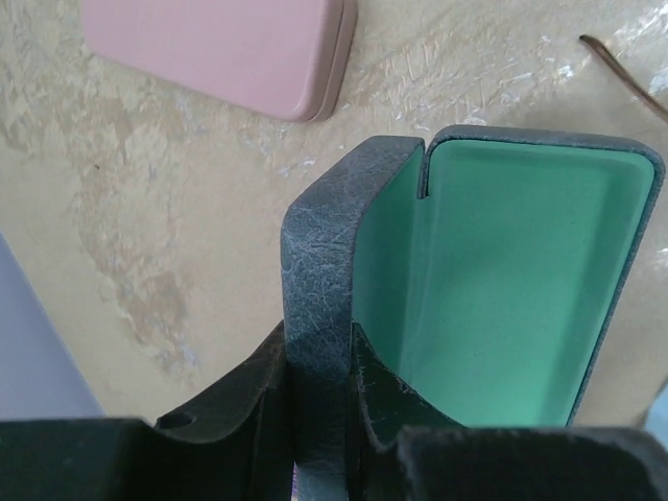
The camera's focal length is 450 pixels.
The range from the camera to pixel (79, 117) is 33.4 cm.
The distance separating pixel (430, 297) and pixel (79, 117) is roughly 30.4 cm.
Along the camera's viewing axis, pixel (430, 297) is 16.2 cm out.
